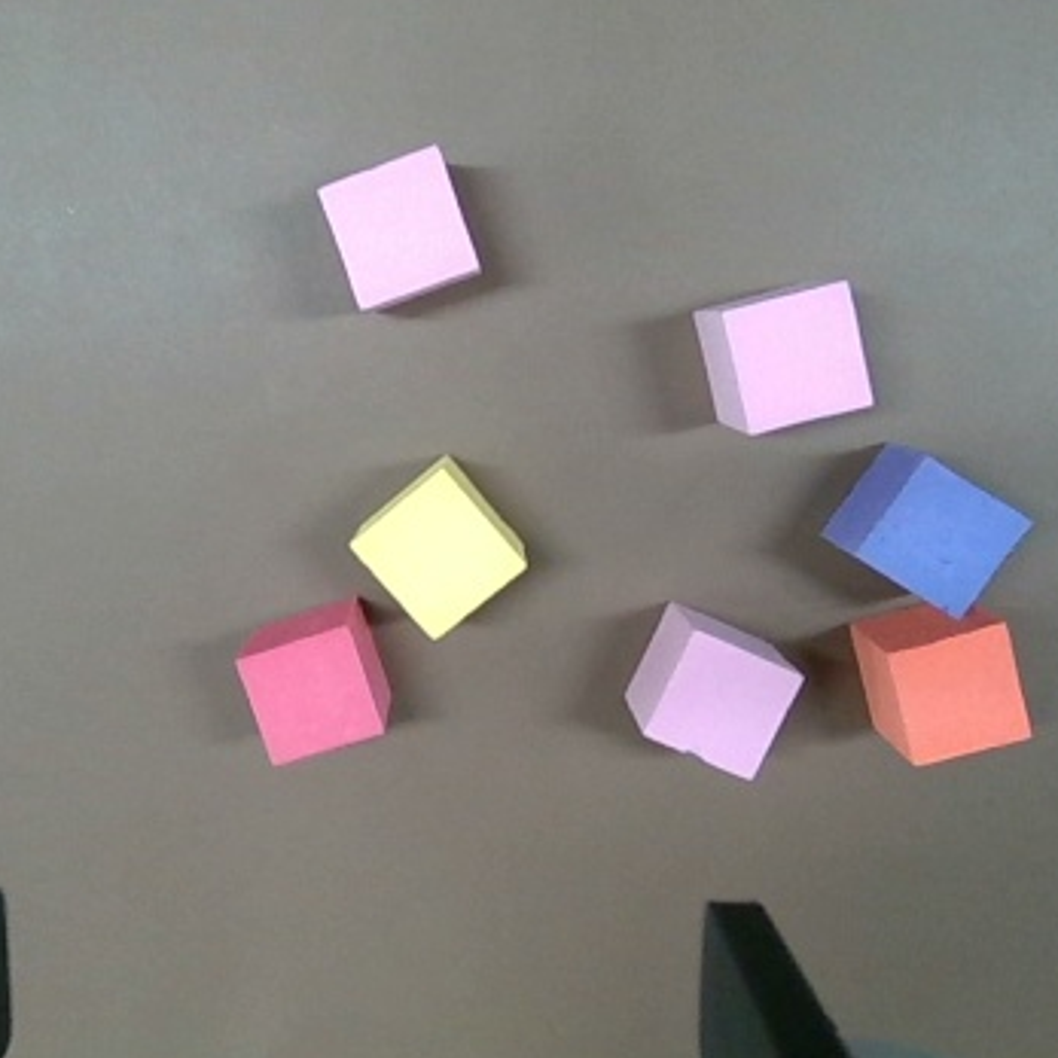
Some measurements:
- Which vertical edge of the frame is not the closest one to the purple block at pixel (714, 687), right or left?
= left
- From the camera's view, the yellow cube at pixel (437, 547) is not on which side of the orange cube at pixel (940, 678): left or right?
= right
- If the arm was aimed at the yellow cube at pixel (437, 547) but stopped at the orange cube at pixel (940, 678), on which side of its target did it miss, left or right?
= right
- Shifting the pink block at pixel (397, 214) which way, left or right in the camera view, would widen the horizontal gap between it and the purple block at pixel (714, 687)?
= left
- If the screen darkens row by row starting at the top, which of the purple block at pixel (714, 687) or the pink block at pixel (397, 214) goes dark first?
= the pink block
